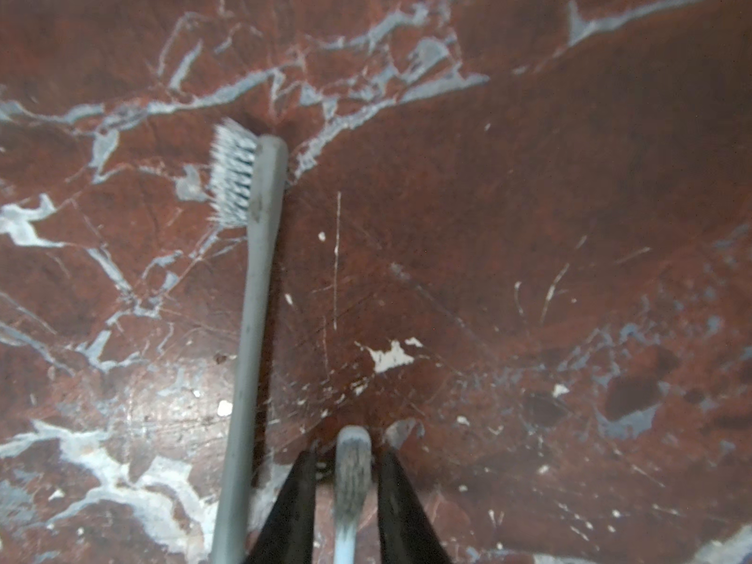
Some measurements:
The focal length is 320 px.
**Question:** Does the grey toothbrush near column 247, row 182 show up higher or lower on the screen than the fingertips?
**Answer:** The grey toothbrush near column 247, row 182 is higher in the photo.

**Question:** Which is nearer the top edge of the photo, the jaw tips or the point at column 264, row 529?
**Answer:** The jaw tips are closer to the top edge than the point at column 264, row 529.

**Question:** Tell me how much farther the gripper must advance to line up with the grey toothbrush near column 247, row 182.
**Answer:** Approximately 2.0 cm.

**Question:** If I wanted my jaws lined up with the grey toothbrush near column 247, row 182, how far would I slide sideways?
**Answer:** Around 2.5 cm to the left.

